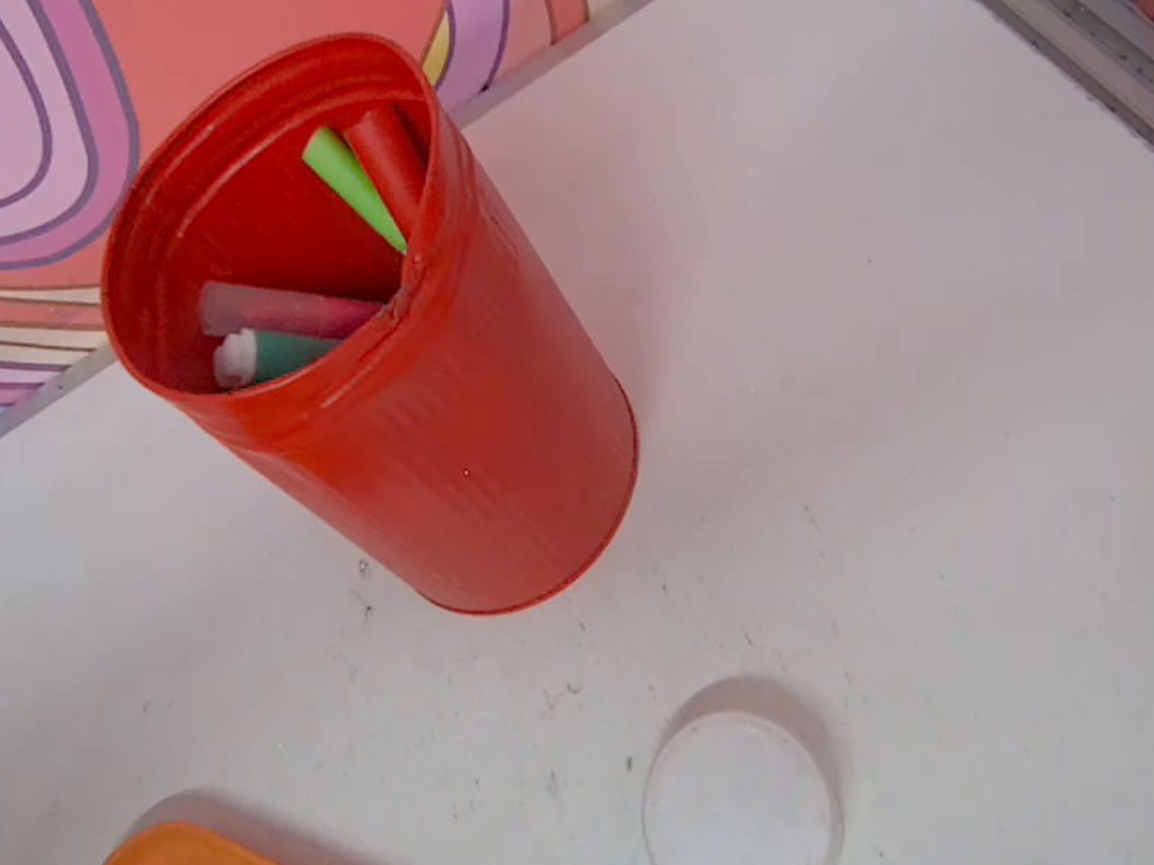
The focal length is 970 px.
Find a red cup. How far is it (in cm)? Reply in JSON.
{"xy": [451, 437], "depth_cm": 25.7}
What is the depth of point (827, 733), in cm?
28.6
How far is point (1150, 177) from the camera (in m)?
0.330
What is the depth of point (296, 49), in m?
0.276
